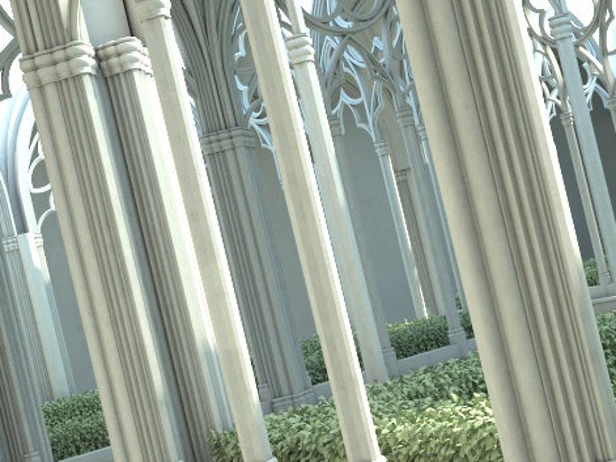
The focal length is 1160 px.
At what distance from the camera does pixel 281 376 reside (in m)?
14.9

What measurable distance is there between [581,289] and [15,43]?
10416 mm

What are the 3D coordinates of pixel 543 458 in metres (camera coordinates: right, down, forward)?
(1.04, 1.01, 5.05)

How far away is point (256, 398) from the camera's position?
25.5 ft

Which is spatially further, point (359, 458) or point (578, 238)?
point (578, 238)

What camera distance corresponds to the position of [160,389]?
29.2ft

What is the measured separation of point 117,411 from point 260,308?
19.7ft

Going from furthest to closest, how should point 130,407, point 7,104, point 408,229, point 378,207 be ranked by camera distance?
1. point 378,207
2. point 408,229
3. point 7,104
4. point 130,407

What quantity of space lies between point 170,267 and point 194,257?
40 centimetres

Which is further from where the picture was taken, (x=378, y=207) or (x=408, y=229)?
(x=378, y=207)

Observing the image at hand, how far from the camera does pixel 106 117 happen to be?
927cm

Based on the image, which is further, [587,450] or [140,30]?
[140,30]

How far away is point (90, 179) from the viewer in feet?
29.6

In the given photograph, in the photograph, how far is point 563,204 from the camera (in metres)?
5.32

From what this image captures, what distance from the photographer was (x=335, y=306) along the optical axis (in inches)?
261

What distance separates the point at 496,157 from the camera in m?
5.12

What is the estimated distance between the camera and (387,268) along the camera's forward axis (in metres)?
31.7

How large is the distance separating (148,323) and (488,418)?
3492 mm

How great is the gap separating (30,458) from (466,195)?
9044 millimetres

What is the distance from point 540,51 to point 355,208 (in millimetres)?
8665

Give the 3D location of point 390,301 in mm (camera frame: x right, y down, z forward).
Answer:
(2254, 1929, 31564)

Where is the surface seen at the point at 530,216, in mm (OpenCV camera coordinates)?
(979, -64, 5047)

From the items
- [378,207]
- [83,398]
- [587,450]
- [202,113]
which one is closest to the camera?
[587,450]
